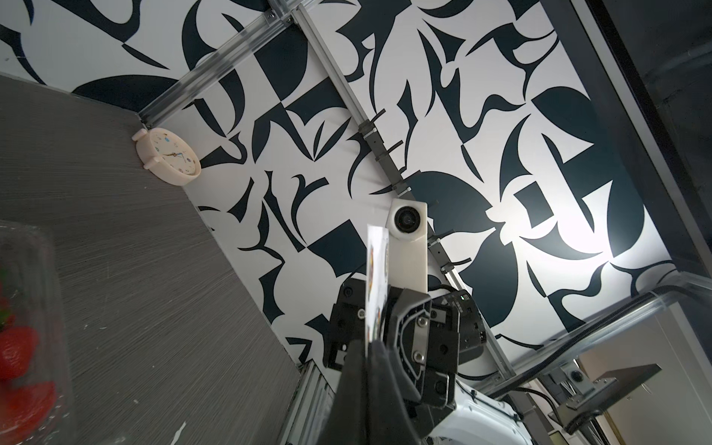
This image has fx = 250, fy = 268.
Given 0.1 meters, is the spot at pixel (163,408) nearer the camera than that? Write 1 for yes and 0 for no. 0
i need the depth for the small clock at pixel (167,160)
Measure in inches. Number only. 21.9
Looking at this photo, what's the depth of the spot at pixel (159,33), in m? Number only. 0.495
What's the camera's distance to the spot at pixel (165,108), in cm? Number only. 64.0
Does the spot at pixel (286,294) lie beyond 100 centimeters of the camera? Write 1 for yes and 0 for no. 0
